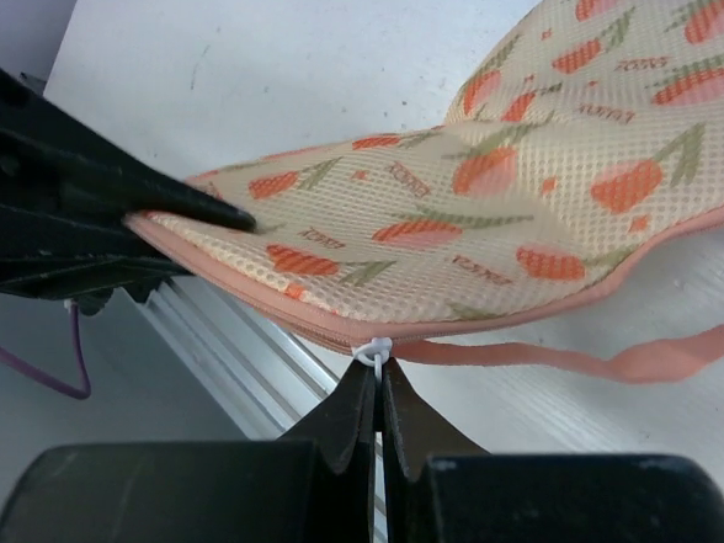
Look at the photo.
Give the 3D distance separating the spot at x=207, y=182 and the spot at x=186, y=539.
The distance is about 18.6 cm.
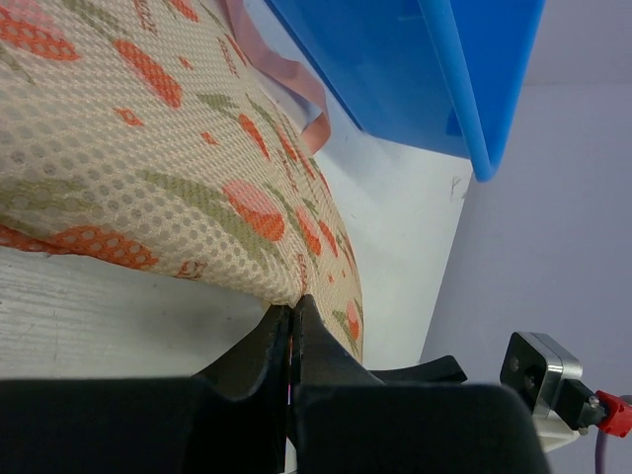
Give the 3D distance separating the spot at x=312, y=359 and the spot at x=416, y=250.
The distance is about 49.5 cm.
